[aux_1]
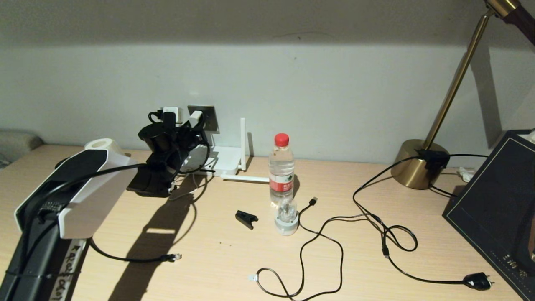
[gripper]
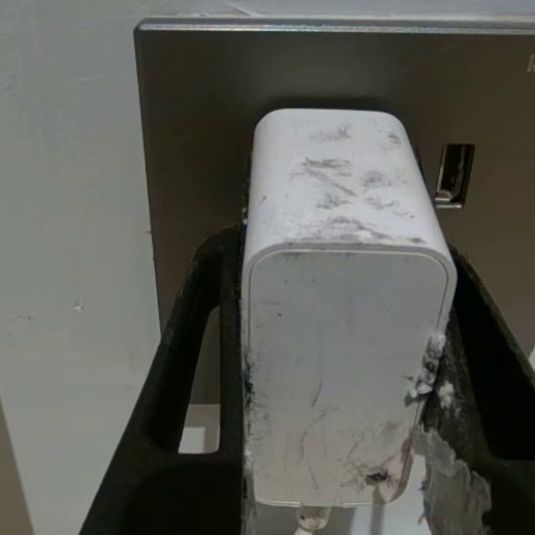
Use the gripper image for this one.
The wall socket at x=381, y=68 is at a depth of 12 cm.
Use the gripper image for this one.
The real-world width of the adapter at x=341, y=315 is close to 3 cm.
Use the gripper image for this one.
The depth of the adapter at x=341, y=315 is 10 cm.
